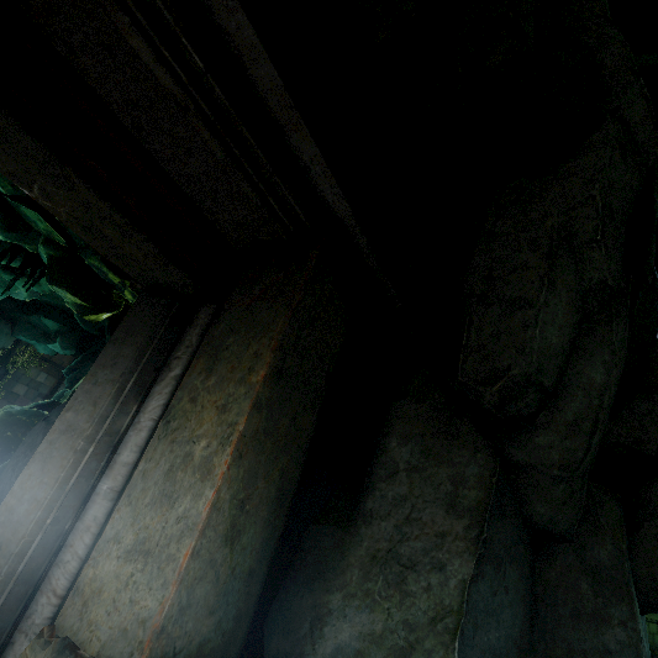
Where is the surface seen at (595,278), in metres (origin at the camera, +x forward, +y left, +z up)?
(2.75, -1.90, 0.35)

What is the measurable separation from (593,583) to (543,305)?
2030 millimetres

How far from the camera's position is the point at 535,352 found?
2.60 meters

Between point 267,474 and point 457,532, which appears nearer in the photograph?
point 267,474

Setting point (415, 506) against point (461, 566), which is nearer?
point (461, 566)

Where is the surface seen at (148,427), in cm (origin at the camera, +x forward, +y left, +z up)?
(263, 118, -66)

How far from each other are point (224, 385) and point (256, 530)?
76 cm

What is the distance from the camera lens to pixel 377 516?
9.09 ft

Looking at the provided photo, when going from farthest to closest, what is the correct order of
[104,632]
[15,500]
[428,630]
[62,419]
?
1. [62,419]
2. [15,500]
3. [428,630]
4. [104,632]

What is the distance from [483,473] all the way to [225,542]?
73.0 inches

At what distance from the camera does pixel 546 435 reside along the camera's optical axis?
275 centimetres

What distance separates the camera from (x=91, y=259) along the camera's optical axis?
13.6 meters

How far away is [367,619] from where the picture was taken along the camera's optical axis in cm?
230

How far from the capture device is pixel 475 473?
277 cm

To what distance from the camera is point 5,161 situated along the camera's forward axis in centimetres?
248

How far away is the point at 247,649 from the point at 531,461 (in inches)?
87.9

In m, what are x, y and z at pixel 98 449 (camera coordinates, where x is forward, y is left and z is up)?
(2.71, 1.56, -0.83)

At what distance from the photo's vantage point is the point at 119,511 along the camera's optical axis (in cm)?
199

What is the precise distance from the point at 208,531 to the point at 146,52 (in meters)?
2.13

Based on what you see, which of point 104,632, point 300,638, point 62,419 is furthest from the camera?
point 62,419

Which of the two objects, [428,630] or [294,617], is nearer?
[428,630]

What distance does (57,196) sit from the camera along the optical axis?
263 cm

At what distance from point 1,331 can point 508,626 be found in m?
32.3
